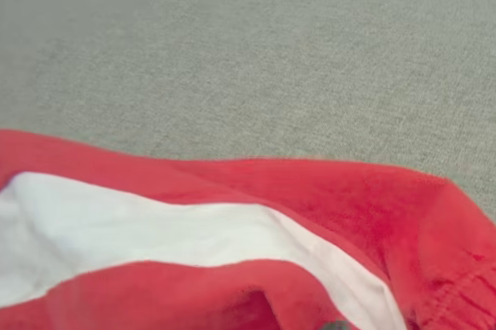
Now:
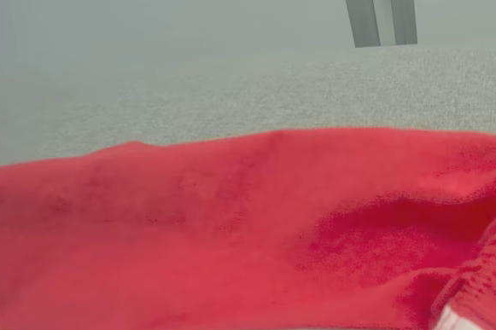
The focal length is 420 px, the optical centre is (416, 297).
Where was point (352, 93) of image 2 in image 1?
out of view
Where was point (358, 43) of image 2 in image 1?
out of view
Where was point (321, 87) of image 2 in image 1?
out of view
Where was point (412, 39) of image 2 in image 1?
out of view
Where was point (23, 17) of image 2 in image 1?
out of view
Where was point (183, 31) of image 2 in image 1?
out of view
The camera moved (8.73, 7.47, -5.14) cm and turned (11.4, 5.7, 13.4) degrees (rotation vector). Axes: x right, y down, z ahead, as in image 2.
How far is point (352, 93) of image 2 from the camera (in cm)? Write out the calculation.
Same point in image 1: out of view, so can't triangulate
Depth by eye ≈ 27.6 cm
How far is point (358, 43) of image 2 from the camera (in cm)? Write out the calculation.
Same point in image 1: out of view, so can't triangulate
Depth by eye ≈ 61.7 cm
